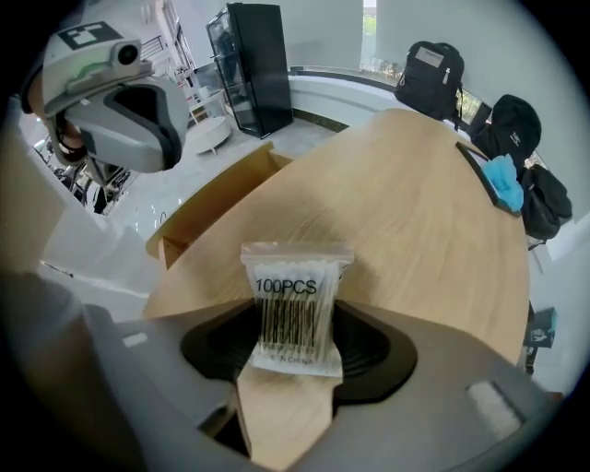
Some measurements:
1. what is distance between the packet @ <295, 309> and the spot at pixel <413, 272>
around 11.5 cm
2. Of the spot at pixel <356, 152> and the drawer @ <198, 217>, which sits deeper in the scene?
the drawer @ <198, 217>
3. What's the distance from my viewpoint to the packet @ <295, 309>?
around 8.4 cm
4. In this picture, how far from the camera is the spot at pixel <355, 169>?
around 17.2 cm
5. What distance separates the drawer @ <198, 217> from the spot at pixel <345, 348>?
around 35.6 cm
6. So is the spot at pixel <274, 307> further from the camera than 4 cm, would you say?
yes
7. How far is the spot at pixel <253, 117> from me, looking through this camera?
around 92.8 cm
